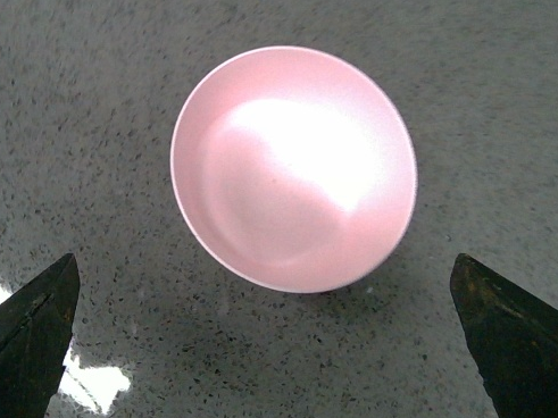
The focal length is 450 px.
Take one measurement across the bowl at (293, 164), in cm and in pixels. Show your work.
Real span ≈ 11.9 cm
Opposite edges: (171, 169), (415, 169)
Span in pixels = 415 − 171 = 244 px
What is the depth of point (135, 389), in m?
0.218
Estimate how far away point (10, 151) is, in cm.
24.0
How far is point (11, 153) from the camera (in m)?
0.240
